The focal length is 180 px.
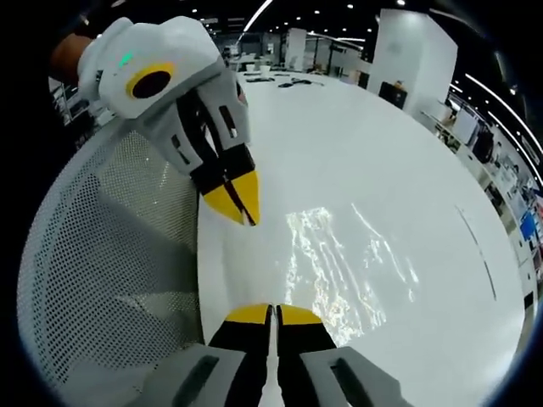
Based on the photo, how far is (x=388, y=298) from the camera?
0.166m

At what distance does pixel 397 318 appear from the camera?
14.9 cm

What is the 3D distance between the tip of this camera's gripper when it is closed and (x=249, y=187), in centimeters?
8.6

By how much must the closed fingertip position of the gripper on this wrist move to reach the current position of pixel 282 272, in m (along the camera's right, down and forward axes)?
(0.000, 0.003, 0.057)

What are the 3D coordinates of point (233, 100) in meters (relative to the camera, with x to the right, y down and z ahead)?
(-0.027, -0.083, 0.105)

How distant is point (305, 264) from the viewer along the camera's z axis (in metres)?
0.191

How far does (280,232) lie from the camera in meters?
0.214

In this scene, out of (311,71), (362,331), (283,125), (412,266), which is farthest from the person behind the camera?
(311,71)

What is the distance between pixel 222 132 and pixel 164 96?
5.2 centimetres

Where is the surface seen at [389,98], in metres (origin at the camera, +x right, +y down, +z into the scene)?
(1.569, -1.597, 1.596)

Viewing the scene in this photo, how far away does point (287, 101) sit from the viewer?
0.537m

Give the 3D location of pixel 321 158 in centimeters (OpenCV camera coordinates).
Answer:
(9.4, -11.4, 31.7)

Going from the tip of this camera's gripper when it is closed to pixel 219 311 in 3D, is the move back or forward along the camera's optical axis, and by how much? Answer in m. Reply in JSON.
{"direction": "forward", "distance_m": 0.027}

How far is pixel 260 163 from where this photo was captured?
0.294m

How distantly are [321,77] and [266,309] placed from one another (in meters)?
1.718

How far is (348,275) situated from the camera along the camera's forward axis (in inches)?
7.28

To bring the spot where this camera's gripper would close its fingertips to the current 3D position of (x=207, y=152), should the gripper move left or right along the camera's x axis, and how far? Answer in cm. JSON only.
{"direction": "left", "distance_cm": 6.2}

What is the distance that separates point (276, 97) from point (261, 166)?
17.72 inches

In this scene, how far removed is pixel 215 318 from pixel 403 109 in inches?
109.48

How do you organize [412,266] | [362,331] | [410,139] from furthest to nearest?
[410,139], [412,266], [362,331]

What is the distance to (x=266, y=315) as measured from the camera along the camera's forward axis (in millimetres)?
87

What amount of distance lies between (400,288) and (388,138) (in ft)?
1.558

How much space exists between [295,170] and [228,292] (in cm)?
21.4

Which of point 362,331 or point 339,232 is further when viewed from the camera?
point 339,232

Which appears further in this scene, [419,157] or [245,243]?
[419,157]

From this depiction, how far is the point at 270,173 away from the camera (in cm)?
28.0

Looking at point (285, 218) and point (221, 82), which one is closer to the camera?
point (221, 82)
